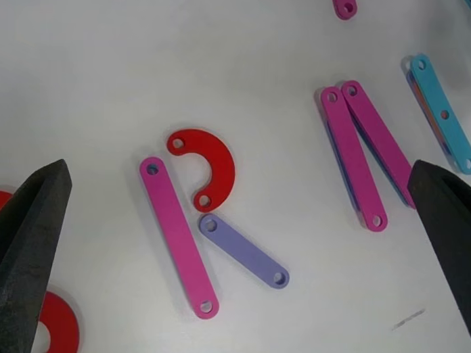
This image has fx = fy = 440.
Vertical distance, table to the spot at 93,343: 0cm.
